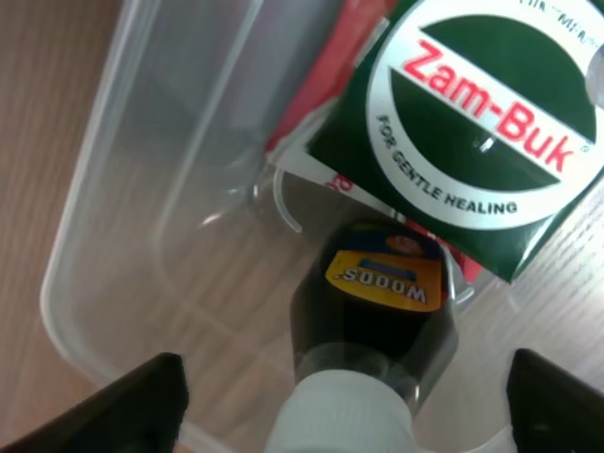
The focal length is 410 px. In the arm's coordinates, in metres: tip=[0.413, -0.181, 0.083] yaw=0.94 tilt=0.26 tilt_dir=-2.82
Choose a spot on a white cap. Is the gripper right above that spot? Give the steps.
White cap: pixel (346, 415)
Where the gripper would land: (332, 371)
Offset right in the picture ≈ 0.006 m
Offset up in the picture ≈ 0.000 m
Picture right, in the arm's axes = (cos(yaw), sin(yaw)) = (cos(0.94), sin(0.94)) = (0.590, 0.808)
Picture up, in the arm's axes = (-sin(yaw), cos(yaw)) = (-0.808, 0.590)
Move = offset right × picture right + offset up × picture up = 0.006 × (0.590, 0.808) + 0.000 × (-0.808, 0.590) = (0.004, 0.005) m
Target = tip + move = (0.413, -0.181) + (0.004, 0.005) = (0.417, -0.176) m
Distance to move = √(0.004² + 0.005²) = 0.006 m
Lined up (within 0.02 m)? 0.006 < 0.02, so yes
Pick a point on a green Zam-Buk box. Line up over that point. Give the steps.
Green Zam-Buk box: pixel (468, 132)
Where the gripper would land: (332, 371)
Offset right in the picture ≈ 0.026 m
Offset up in the picture ≈ 0.054 m
Picture right, in the arm's axes = (cos(yaw), sin(yaw)) = (cos(0.94), sin(0.94)) = (0.590, 0.808)
Picture up, in the arm's axes = (-sin(yaw), cos(yaw)) = (-0.808, 0.590)
Move = offset right × picture right + offset up × picture up = 0.026 × (0.590, 0.808) + 0.054 × (-0.808, 0.590) = (-0.028, 0.053) m
Target = tip + move = (0.413, -0.181) + (-0.028, 0.053) = (0.385, -0.128) m
Distance to move = √((-0.028)² + 0.053²) = 0.060 m
Lined up already (within 0.02 m)? 0.060 ≥ 0.02, so no
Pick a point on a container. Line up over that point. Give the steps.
Container: pixel (180, 259)
Where the gripper would land: (332, 371)
Offset right in the picture ≈ -0.099 m
Offset up in the picture ≈ -0.018 m, after correcting for the viewing angle (in raw pixels, the point is above the landing spot)
Picture right, in the arm's axes = (cos(yaw), sin(yaw)) = (cos(0.94), sin(0.94)) = (0.590, 0.808)
Picture up, in the arm's axes = (-sin(yaw), cos(yaw)) = (-0.808, 0.590)
Move = offset right × picture right + offset up × picture up = -0.099 × (0.590, 0.808) + (-0.018) × (-0.808, 0.590) = (-0.044, -0.091) m
Target = tip + move = (0.413, -0.181) + (-0.044, -0.091) = (0.369, -0.272) m
Distance to move = √((-0.044)² + (-0.091)²) = 0.101 m
Lined up already (within 0.02 m)? 0.101 ≥ 0.02, so no
